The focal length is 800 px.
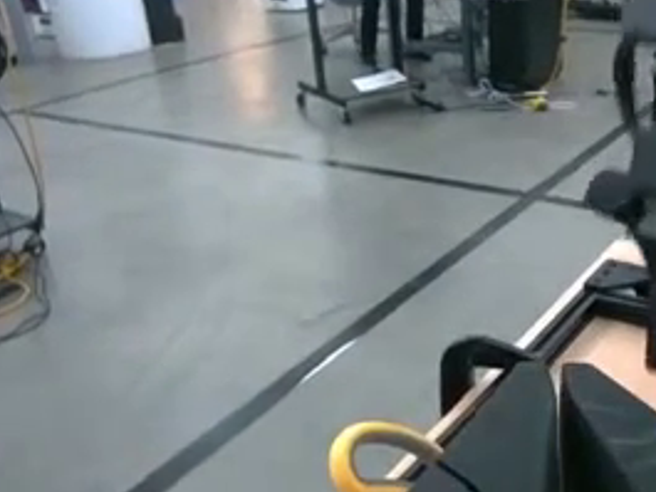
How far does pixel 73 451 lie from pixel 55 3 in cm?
454.6

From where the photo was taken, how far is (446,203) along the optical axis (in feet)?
10.54

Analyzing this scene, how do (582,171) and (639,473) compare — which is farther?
(582,171)

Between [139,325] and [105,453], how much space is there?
0.63m

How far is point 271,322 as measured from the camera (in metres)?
2.54

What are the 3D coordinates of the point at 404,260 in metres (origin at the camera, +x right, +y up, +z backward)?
(0.274, -0.052, -2.795)

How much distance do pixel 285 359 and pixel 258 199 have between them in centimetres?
128.9

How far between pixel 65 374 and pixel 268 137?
2.08 m

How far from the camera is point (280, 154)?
3.97 m

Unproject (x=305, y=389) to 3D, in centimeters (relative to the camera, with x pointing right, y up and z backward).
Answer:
(-5.0, -38.0, -217.0)

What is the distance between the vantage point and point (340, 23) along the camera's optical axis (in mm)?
5232

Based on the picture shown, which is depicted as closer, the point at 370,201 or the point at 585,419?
the point at 585,419

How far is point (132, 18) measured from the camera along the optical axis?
596.2cm

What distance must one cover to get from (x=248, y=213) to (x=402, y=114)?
54.37 inches

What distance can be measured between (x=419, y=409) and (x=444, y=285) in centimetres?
66.8

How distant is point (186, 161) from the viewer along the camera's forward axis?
403.7cm

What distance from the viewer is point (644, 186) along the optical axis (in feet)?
1.30

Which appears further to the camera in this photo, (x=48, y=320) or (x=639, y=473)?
(x=48, y=320)

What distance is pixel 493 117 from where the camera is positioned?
4178 millimetres

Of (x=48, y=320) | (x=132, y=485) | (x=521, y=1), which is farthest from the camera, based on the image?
(x=521, y=1)

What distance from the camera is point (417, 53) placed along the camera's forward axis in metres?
4.86

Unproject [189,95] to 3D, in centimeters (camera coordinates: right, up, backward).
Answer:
(-82.3, 93.3, -521.8)

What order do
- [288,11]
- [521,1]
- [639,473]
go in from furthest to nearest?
1. [288,11]
2. [521,1]
3. [639,473]
